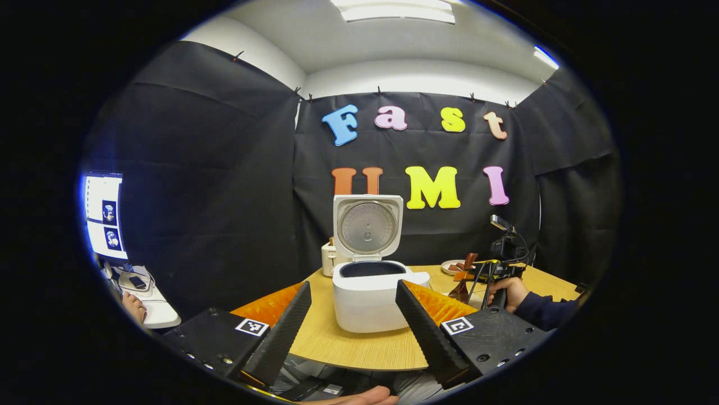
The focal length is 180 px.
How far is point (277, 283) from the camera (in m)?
0.848
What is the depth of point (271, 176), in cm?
88.2
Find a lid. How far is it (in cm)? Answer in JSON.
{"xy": [365, 212], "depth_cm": 55.5}
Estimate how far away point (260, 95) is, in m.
0.740
